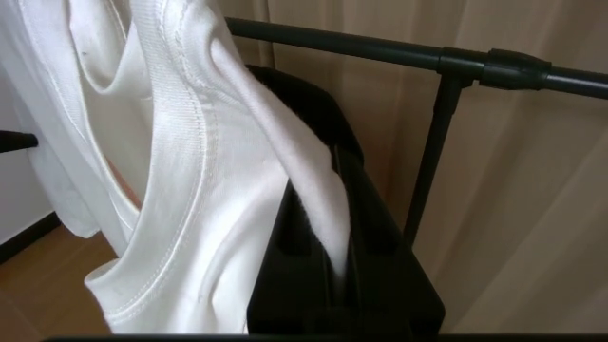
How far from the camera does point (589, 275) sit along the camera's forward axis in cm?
62.3

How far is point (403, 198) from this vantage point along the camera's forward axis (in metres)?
0.79

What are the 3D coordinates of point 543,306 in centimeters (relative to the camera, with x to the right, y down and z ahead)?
(60.4, 34.0, 74.9)

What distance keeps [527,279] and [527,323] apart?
0.19 m

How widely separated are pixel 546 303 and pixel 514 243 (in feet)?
0.70

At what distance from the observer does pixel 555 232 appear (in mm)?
607

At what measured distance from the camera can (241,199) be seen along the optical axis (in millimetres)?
148

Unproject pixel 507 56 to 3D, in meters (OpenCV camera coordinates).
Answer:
(0.182, -0.101, 0.266)

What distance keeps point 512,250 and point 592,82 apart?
1.900 feet

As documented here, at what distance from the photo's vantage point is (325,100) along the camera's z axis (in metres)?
0.65

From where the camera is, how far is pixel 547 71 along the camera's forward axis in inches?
9.88

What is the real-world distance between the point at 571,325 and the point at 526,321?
100 mm

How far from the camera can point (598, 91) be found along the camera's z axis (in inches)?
9.44

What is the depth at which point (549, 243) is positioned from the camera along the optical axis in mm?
628

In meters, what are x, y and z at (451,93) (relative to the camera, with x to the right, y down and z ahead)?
(0.152, -0.078, 0.307)

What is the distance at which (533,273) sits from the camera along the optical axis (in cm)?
70.1
